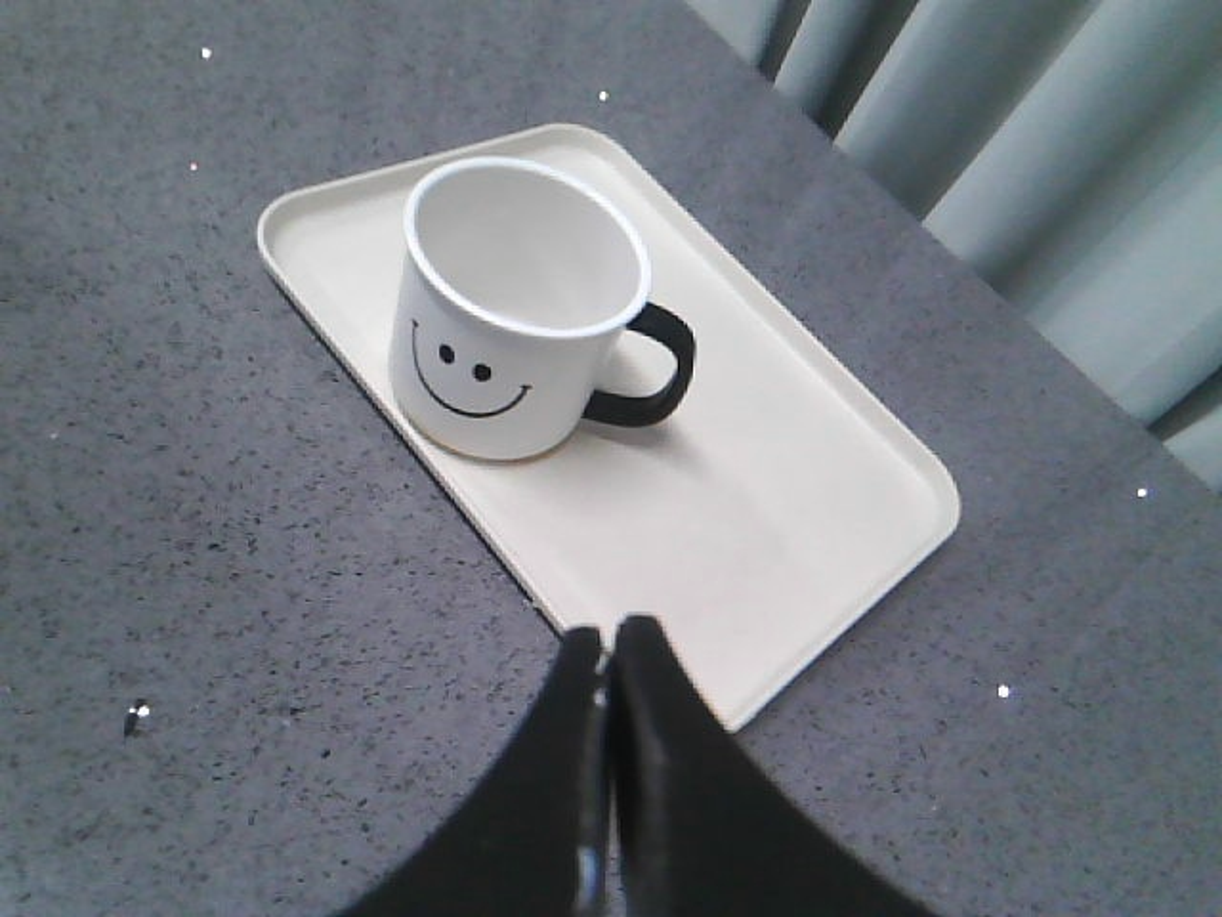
Prompt: What's the grasp width for the mug at pixel (524,285)?
Response: The span of the mug at pixel (524,285) from edge to edge is 11.1 cm.

